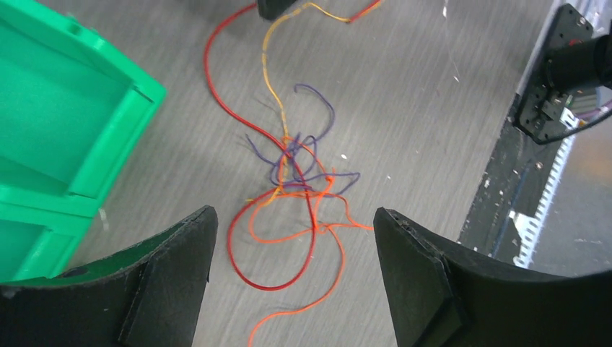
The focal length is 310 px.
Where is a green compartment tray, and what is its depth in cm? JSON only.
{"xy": [81, 99], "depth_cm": 26.8}
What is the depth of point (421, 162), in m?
0.381
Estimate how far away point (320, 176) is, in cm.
34.0
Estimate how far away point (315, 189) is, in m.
0.337
